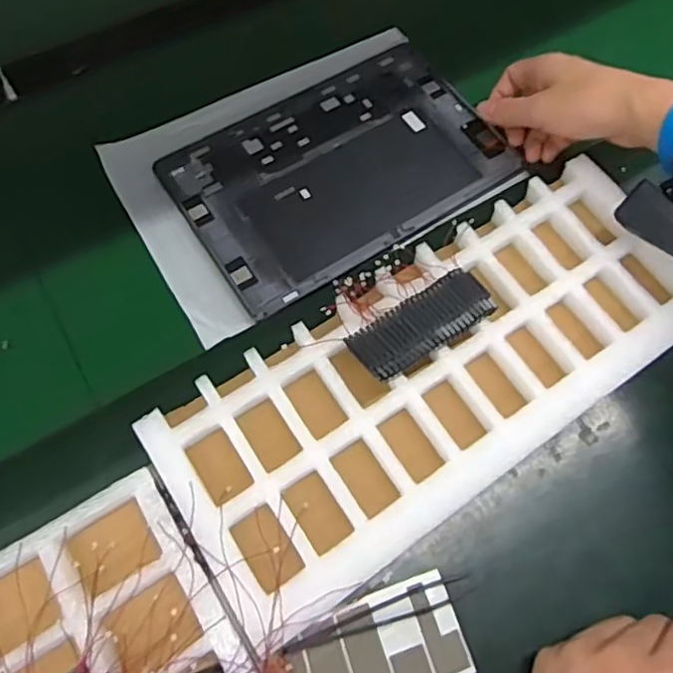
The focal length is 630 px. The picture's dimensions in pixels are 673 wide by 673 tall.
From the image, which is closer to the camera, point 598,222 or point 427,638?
point 427,638

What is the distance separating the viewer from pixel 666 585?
1.223ft

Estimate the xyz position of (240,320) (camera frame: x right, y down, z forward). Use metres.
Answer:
(-0.068, -0.012, 0.450)

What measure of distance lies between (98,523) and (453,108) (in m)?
0.415

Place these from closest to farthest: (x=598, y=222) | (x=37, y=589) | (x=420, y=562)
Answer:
(x=37, y=589) → (x=420, y=562) → (x=598, y=222)

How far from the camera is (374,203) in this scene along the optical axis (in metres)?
0.492

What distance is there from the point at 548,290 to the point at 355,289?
133mm

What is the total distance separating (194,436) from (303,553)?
0.095 m

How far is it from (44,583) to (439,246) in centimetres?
31.2

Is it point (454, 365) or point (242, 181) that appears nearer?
point (454, 365)

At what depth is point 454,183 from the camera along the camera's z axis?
1.617ft

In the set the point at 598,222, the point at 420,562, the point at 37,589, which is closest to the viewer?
the point at 37,589

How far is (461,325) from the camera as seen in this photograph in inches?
15.59

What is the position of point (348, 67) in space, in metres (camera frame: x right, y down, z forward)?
(0.011, -0.240, 0.547)

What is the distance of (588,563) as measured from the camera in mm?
378

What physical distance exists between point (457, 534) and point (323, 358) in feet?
0.450

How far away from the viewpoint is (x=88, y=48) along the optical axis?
2.028 ft

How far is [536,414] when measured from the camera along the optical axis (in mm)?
389

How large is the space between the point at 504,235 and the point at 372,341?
0.132 meters

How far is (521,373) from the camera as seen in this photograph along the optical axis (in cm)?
40.2

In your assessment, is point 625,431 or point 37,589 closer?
point 37,589

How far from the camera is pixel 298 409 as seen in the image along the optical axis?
0.401m

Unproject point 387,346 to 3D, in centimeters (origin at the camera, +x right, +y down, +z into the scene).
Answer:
(3.2, 0.6, 38.7)
